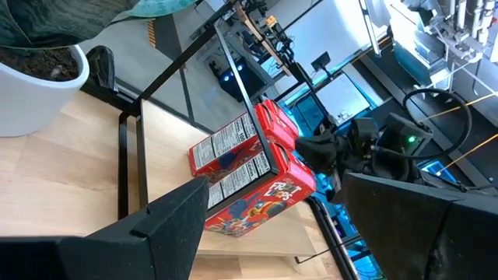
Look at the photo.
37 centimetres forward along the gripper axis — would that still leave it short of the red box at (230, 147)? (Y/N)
N
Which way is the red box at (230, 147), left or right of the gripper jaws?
left
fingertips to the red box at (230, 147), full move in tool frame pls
left: 3.4 centimetres, down: 5.0 centimetres, forward: 17.5 centimetres
